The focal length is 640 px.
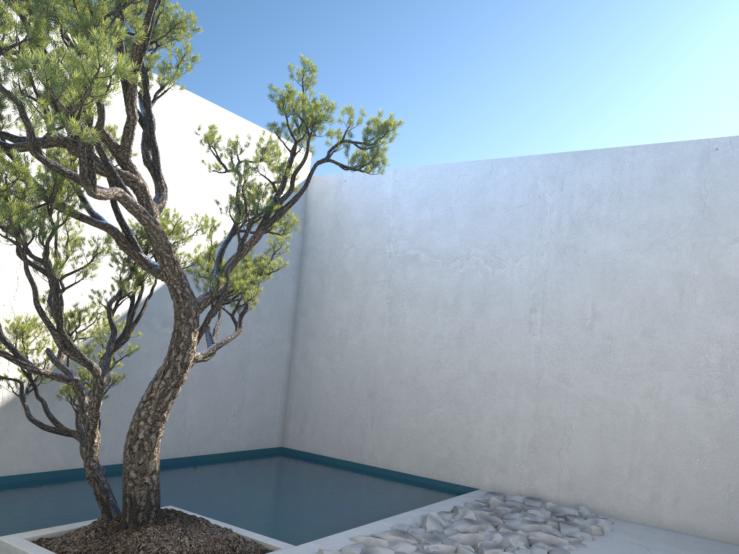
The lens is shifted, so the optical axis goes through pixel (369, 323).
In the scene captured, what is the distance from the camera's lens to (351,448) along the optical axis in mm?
5932

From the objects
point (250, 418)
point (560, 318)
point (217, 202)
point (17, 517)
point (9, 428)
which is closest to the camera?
point (217, 202)

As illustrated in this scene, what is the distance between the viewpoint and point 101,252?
3122mm

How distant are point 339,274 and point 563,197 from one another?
7.27ft

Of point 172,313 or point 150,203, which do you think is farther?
point 172,313

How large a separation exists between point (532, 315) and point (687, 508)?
175cm

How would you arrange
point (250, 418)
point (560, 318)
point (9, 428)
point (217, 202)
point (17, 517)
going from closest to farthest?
point (217, 202) → point (17, 517) → point (9, 428) → point (560, 318) → point (250, 418)

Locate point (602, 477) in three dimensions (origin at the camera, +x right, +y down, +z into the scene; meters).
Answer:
(1.71, 1.14, 4.69)

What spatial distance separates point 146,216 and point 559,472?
3.55 metres

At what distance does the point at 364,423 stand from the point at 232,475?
134 cm

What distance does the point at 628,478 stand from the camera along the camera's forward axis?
15.1ft

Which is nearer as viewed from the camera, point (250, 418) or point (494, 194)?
point (494, 194)

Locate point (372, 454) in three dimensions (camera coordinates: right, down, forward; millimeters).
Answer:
(23, 1196, 5800)

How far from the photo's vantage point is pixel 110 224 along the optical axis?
3190mm

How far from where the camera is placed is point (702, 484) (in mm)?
4333

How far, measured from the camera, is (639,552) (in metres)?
3.76

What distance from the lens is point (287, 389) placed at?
6418mm

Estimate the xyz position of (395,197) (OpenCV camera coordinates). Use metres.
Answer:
(0.24, -1.17, 5.91)

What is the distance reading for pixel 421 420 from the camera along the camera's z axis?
5555mm

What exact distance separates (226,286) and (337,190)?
330 centimetres

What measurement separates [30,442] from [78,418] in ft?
2.94

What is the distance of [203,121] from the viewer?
5343mm

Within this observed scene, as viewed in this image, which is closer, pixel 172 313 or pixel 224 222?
pixel 172 313
